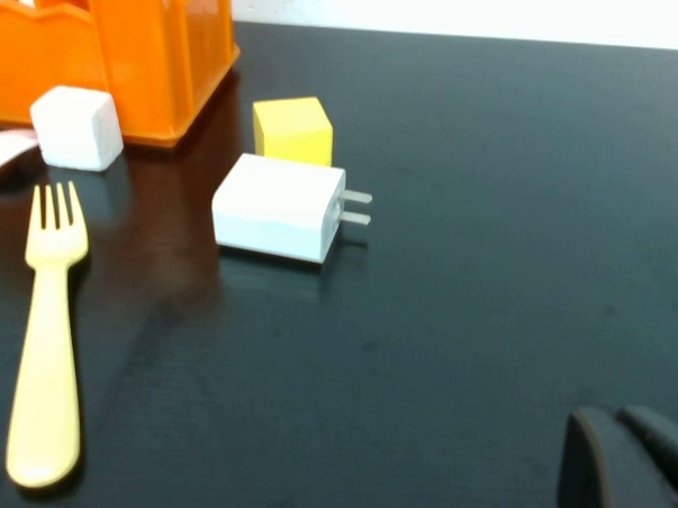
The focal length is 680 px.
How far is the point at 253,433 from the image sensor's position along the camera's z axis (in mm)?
278

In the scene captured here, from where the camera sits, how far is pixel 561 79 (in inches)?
22.86

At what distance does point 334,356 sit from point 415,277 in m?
0.074

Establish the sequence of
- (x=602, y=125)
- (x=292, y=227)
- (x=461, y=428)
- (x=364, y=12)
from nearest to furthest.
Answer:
(x=461, y=428)
(x=292, y=227)
(x=602, y=125)
(x=364, y=12)

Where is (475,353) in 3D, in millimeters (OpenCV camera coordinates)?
(64, 47, 321)

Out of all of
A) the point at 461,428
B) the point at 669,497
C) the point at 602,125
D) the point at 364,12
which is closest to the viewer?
the point at 669,497

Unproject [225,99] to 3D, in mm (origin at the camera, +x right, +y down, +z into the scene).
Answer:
(-85, -116, 517)

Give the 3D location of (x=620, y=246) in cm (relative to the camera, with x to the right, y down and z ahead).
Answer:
(16.2, -0.4, 39.5)

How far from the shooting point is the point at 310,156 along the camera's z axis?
410mm

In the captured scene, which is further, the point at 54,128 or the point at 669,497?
the point at 54,128

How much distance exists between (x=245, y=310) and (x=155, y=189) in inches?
4.91

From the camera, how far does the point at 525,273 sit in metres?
0.371

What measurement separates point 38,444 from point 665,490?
0.230 m

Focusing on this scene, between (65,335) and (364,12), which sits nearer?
(65,335)

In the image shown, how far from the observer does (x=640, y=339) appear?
0.333 metres

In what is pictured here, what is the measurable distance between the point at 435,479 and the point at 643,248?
0.209 m

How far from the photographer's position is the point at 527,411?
294 mm

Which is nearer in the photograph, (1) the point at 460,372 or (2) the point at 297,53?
(1) the point at 460,372

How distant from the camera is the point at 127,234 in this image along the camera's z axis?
15.04 inches

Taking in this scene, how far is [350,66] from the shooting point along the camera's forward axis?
0.578m

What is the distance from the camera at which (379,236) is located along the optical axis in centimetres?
39.1

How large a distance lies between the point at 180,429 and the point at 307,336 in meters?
0.075

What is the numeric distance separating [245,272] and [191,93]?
0.161m
